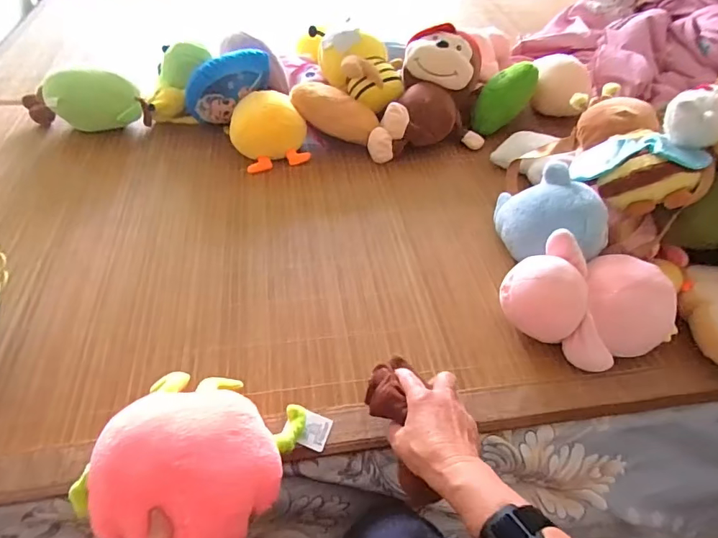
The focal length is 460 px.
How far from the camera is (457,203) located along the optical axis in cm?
85.8

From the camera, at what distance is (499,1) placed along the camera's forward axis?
5.380 feet

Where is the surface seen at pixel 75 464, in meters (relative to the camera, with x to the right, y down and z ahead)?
(-0.317, 0.218, 0.512)

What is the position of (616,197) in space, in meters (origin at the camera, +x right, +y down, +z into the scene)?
(0.382, -0.106, 0.679)

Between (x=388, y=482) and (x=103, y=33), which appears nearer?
(x=388, y=482)

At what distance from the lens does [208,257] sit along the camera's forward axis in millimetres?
733

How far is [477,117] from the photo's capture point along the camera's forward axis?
1013 mm

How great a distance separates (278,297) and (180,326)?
5.52 inches

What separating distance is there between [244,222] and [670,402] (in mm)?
691

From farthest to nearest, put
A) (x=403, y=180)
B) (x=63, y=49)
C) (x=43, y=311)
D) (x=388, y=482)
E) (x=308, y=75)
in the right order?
(x=63, y=49), (x=308, y=75), (x=403, y=180), (x=43, y=311), (x=388, y=482)

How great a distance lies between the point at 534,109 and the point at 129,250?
958 millimetres

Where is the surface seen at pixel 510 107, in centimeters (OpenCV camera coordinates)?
(32.7, -34.8, 98.9)

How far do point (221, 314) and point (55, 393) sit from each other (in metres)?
0.22

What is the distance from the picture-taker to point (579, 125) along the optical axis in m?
0.77

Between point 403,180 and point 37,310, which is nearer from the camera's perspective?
point 37,310

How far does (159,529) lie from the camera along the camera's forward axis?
420 millimetres

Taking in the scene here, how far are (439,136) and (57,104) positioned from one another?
2.517 ft

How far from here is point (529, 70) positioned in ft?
3.14

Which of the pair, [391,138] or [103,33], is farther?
[103,33]

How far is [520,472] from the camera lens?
0.58 m

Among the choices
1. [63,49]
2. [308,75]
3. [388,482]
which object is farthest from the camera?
[63,49]

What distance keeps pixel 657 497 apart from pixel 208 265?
731 millimetres

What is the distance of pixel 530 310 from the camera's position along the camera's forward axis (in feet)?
2.00
